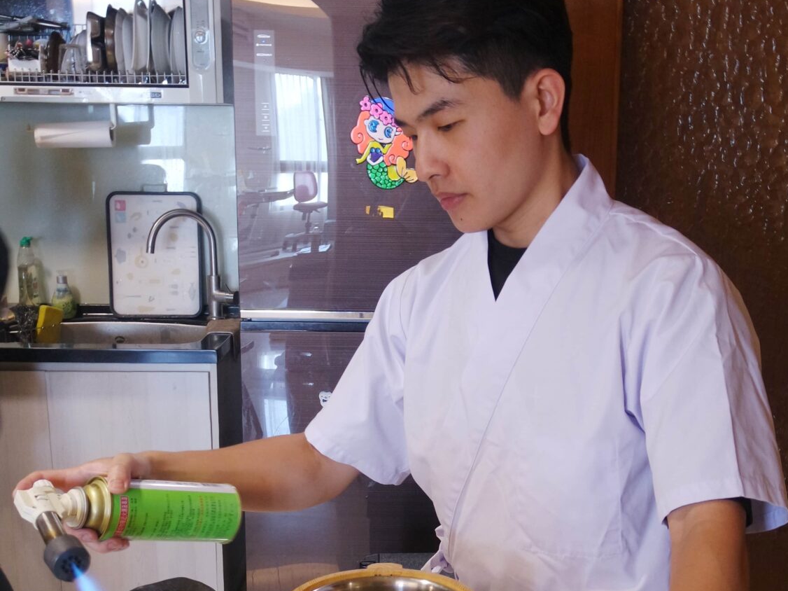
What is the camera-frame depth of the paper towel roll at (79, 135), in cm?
331.1
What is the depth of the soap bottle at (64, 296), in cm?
355.3
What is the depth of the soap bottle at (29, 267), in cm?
356.2
